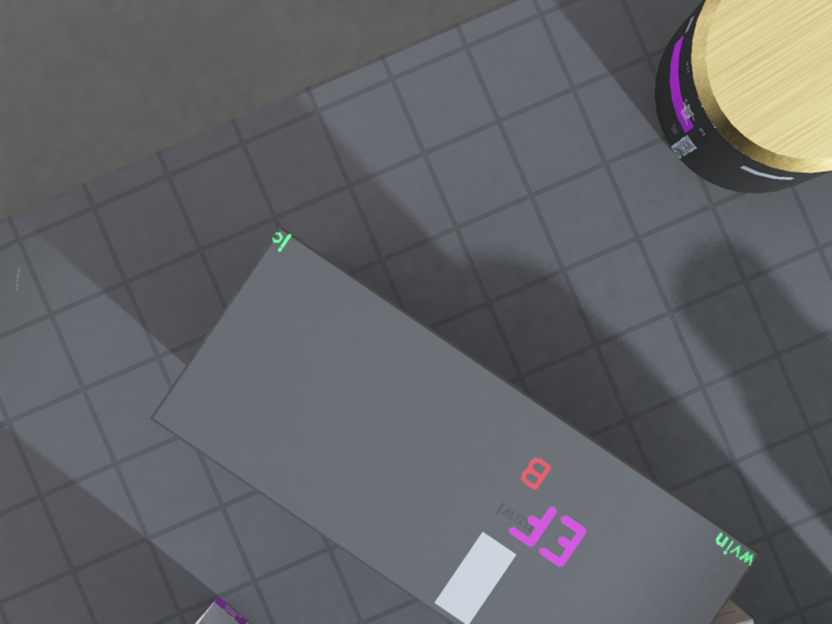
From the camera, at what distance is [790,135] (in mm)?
655

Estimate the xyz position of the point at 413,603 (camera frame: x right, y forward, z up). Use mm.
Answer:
(-1, 763, -108)

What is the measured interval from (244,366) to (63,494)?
0.732 feet

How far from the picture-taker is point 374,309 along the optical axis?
56.4cm

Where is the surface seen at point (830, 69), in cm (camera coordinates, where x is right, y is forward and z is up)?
(13.2, 65.5, 7.7)

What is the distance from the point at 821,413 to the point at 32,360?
293 millimetres

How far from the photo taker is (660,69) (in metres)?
0.750

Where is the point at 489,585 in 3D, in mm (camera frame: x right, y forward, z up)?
(20, 563, -75)

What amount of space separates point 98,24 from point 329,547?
2.553 ft

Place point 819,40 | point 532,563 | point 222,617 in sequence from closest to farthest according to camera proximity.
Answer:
point 532,563
point 819,40
point 222,617

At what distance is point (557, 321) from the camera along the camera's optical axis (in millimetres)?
764

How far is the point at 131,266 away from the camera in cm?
76.4

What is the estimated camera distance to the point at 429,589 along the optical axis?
1.847 ft

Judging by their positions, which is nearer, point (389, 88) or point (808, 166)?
point (808, 166)

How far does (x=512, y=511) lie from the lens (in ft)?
1.847

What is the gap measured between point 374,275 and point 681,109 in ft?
0.443

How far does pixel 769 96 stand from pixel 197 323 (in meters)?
0.234

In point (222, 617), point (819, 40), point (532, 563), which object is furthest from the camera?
point (222, 617)

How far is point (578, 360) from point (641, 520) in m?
0.205

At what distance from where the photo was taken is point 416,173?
765 millimetres

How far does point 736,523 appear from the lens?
76.4 cm
